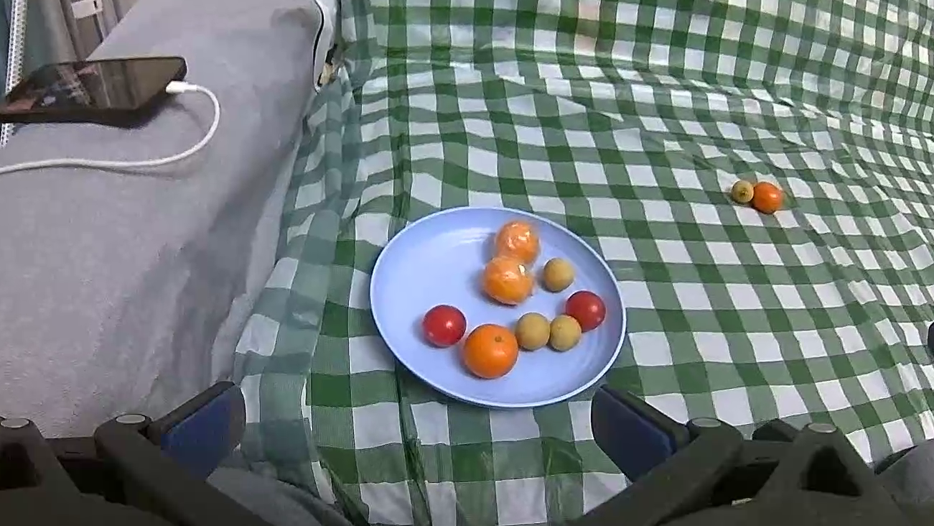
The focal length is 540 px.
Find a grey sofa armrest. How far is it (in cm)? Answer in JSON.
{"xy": [100, 240], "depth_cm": 25.9}
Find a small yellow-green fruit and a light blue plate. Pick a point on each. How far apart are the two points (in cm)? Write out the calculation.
Small yellow-green fruit: at (741, 189), depth ≈ 53.0 cm
Light blue plate: at (422, 282), depth ≈ 42.8 cm
Difference in the image plane ≈ 37.8 cm
Depth difference = 53.0 - 42.8 = 10.2 cm
Total distance = sqrt(difference in the image plane^2 + depth difference^2) = sqrt(37.8^2 + 10.2^2) = 39.2 cm
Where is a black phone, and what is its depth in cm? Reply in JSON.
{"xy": [92, 88], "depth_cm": 31.9}
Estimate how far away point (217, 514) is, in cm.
6.4
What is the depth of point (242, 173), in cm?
38.6
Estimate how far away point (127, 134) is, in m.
0.31
